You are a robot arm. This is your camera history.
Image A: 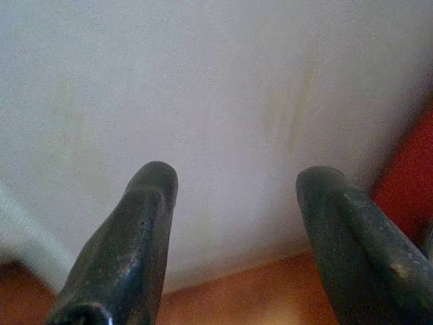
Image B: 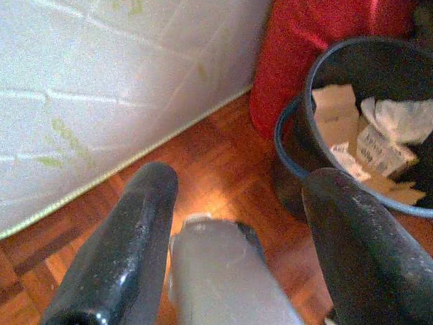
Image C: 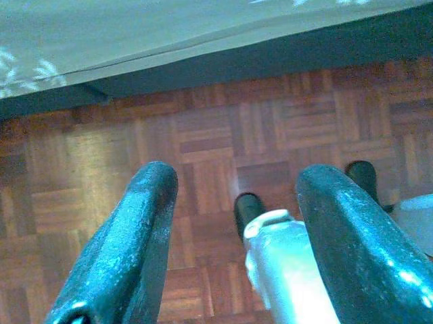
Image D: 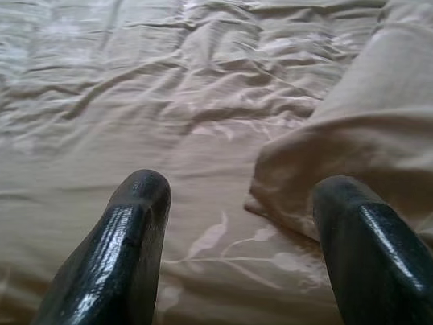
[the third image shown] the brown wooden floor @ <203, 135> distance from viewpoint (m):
0.659
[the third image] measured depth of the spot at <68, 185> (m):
0.673
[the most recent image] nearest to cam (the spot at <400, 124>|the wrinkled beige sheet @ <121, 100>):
spot at <400, 124>
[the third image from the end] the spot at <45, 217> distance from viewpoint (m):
0.563
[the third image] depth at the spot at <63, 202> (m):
0.673
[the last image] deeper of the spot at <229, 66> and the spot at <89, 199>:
spot at <229, 66>
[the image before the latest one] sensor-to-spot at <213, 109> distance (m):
0.658
